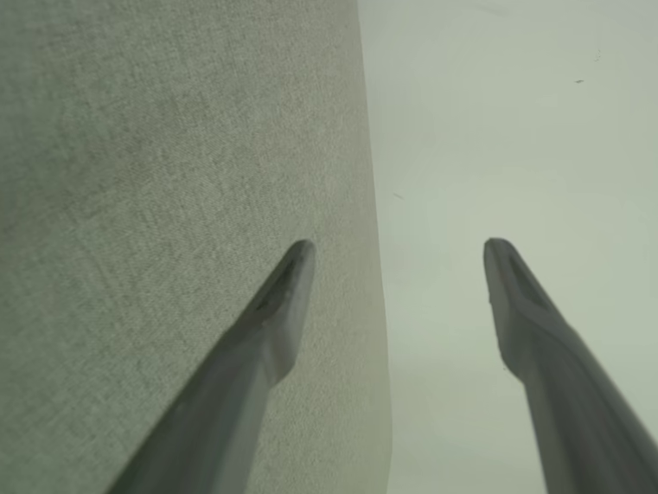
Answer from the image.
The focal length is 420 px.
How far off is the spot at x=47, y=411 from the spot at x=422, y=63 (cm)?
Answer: 52.6 centimeters
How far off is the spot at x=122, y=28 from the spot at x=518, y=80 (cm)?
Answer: 49.4 centimeters
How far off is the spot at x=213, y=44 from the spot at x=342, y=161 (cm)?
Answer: 18.2 centimeters
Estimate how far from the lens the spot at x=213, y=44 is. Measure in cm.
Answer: 17.7 centimeters
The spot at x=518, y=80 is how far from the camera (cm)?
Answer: 50.0 centimeters
